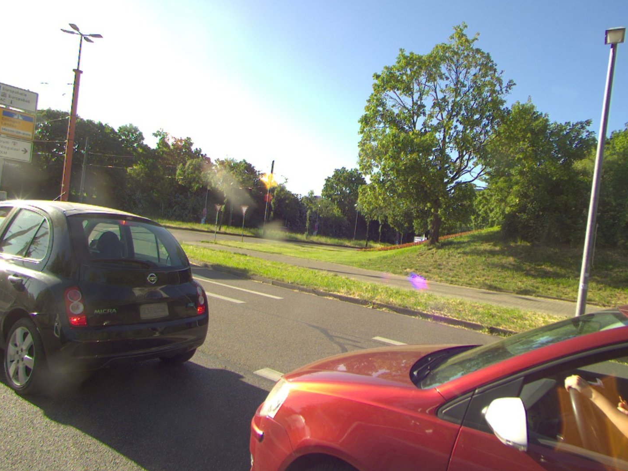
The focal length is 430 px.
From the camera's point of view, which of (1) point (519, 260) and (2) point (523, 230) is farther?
(2) point (523, 230)

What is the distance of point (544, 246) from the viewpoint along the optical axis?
19800 millimetres

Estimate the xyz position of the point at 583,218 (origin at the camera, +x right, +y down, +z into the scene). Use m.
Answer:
(12.02, -0.71, 19.12)

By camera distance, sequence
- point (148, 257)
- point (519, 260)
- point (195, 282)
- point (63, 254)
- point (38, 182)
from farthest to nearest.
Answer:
point (38, 182)
point (519, 260)
point (195, 282)
point (148, 257)
point (63, 254)

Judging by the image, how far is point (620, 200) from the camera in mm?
18669

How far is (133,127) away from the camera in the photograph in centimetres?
7444

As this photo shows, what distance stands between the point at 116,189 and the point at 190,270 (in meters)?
72.7

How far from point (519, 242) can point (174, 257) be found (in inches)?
798

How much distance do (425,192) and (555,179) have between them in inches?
233

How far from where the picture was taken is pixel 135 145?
73459 millimetres

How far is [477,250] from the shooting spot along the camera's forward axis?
21464mm

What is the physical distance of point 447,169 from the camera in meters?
19.5

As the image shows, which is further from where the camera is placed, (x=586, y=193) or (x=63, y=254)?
(x=586, y=193)

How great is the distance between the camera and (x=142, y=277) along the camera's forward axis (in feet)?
12.6

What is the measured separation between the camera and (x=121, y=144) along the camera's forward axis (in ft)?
235

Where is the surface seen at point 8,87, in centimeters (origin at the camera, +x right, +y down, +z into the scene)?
(-1405, -654, 2043)

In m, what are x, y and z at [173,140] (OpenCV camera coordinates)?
(-24.91, -16.16, 78.00)

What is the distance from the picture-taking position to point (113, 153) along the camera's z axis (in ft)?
220

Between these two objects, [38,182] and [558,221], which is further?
[38,182]

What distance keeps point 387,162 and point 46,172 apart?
60.4m

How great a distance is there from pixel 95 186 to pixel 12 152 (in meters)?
48.7

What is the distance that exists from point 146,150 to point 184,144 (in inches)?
254

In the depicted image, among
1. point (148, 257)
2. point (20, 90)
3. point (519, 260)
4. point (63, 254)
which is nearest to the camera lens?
point (63, 254)
